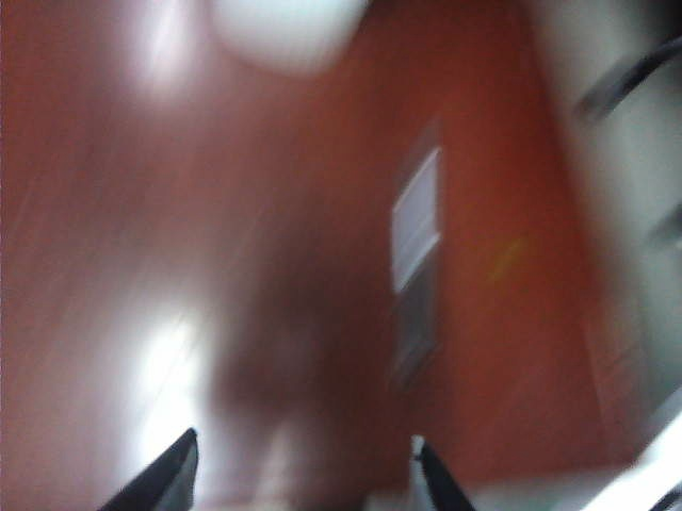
Question: the surface at (389, 422) further than 10 cm from cam
(A) Yes
(B) No
Answer: A

Question: depth from camera for the surface at (620, 489)
(A) 12.6 cm
(B) 27.0 cm
Answer: B

Question: Tell me how far it is between the surface at (620, 489) and the surface at (389, 422).
(A) 13.9 cm
(B) 25.4 cm
Answer: A

Question: Judging by depth only, is the surface at (58, 417) nearer to the viewer than the surface at (577, 330)?
(A) Yes
(B) No
Answer: A

Question: Tell me how far into the scene the surface at (64, 325) sits, measured from the camera.
(A) 23.4 cm
(B) 12.4 cm
Answer: A

